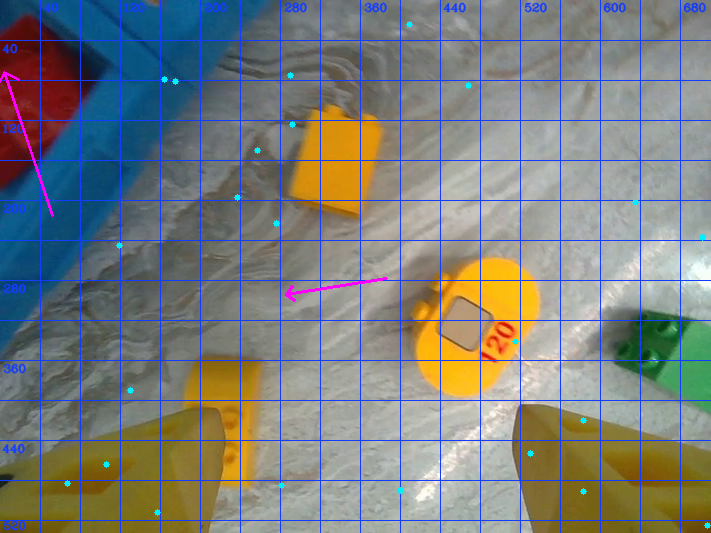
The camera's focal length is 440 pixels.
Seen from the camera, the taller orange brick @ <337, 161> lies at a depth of 7 in.
